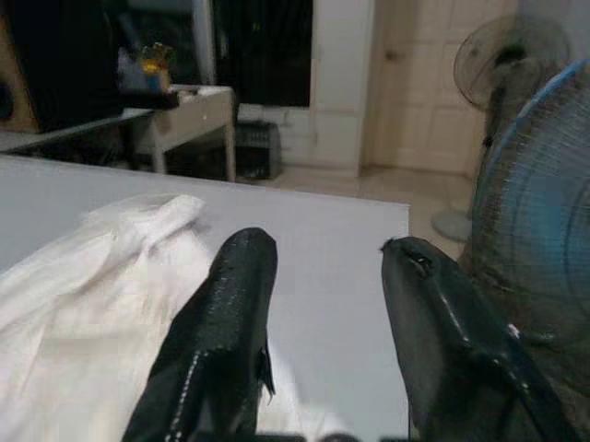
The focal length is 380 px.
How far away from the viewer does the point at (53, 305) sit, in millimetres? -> 270 millimetres
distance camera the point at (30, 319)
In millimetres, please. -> 257 millimetres
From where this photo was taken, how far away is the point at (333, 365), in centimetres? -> 25.1 centimetres
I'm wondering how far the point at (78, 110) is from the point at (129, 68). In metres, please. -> 0.311 metres
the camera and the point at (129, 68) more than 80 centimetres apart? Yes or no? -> yes
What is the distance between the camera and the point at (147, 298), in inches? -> 10.9 inches
